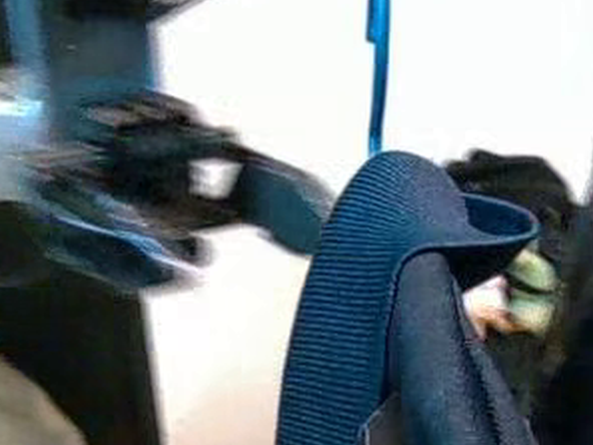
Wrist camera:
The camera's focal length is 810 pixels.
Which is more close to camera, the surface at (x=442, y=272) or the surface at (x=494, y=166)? surface at (x=442, y=272)
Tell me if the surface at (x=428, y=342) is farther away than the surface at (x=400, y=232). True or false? False
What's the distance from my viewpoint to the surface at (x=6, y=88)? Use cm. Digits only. 35.9
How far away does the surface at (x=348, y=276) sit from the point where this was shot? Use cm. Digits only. 12.6
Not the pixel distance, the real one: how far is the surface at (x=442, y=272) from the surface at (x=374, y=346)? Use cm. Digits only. 1.5
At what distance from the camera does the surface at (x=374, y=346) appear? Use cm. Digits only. 11.5
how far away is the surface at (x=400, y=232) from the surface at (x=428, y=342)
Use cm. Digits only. 3.4
